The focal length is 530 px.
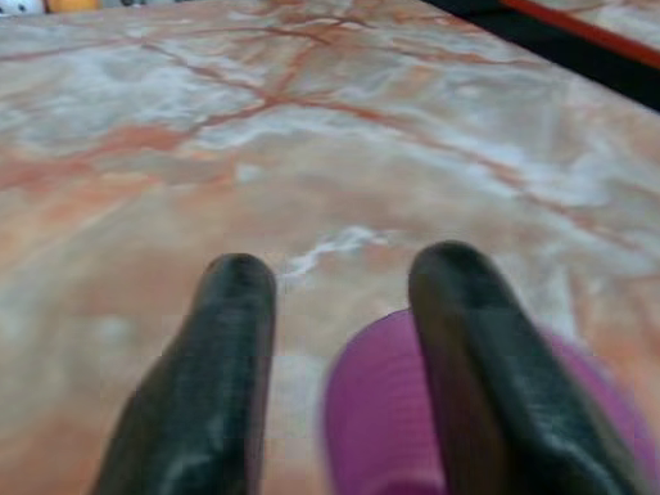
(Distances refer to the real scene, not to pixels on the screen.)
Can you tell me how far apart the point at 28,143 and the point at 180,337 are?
370mm

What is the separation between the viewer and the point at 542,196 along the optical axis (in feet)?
1.125

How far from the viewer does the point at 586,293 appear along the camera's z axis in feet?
0.896

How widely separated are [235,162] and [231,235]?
0.082 m

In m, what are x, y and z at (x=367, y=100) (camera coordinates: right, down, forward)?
(0.032, -0.126, 0.446)

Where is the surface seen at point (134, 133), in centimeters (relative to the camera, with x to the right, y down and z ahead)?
(-15.0, -8.7, 38.7)

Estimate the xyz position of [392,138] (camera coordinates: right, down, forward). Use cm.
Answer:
(4.7, -8.3, 39.6)

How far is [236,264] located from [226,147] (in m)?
0.290

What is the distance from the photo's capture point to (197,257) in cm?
28.2

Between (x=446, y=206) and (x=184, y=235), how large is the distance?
0.162 meters

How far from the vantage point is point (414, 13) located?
25.73 inches

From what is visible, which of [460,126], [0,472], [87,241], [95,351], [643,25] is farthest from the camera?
[643,25]

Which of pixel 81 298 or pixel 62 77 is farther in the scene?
pixel 62 77

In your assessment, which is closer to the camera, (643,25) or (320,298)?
(320,298)

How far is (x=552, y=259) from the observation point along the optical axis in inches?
11.56

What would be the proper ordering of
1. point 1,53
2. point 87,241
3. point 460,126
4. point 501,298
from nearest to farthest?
1. point 501,298
2. point 87,241
3. point 460,126
4. point 1,53

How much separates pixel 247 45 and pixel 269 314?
509 millimetres

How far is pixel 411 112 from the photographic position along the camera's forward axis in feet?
1.416

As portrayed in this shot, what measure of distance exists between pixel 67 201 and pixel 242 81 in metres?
0.210

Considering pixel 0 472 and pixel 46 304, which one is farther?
pixel 46 304

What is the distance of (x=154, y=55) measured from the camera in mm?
509

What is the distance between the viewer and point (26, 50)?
1.673 feet

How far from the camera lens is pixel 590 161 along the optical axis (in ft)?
1.253
